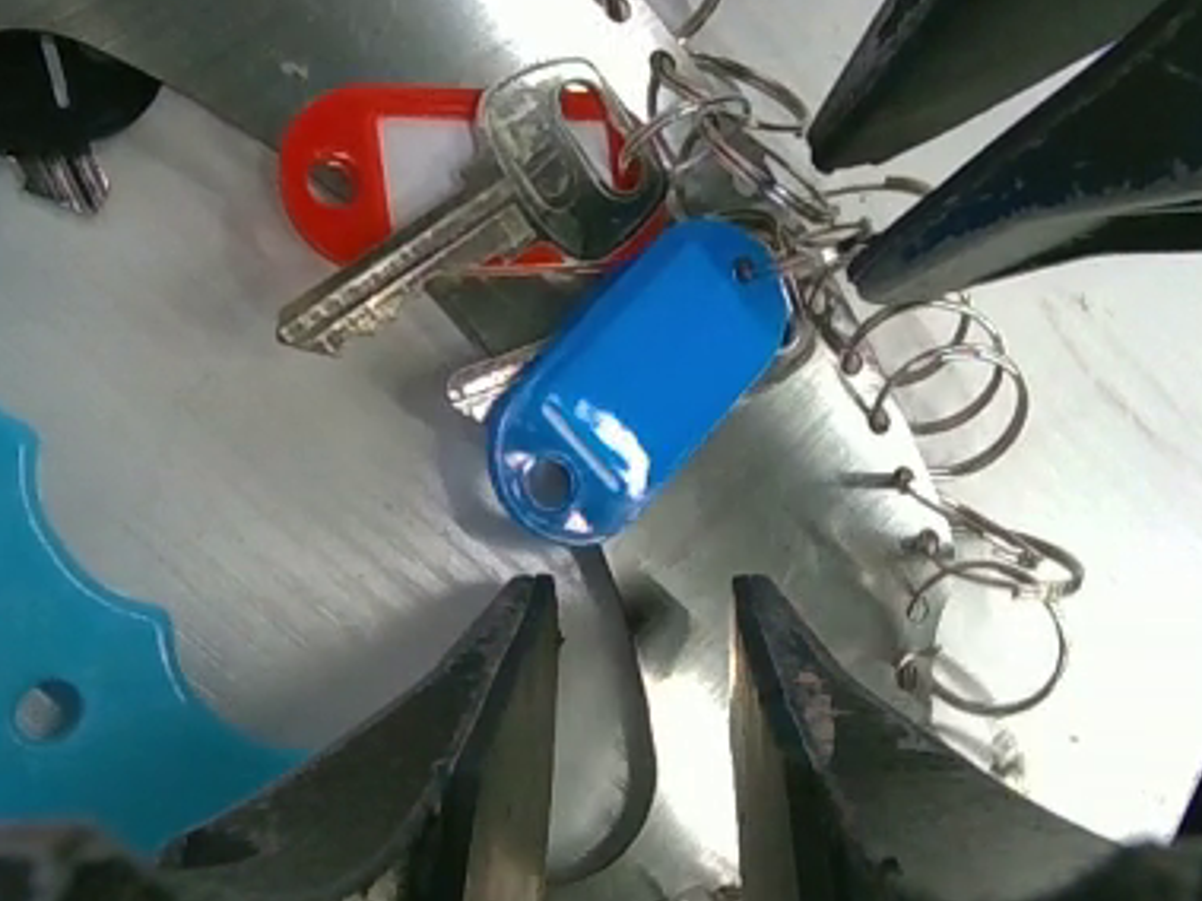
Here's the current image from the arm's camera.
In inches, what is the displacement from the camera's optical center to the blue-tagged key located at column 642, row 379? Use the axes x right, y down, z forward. (-0.1, -0.3, 5.8)
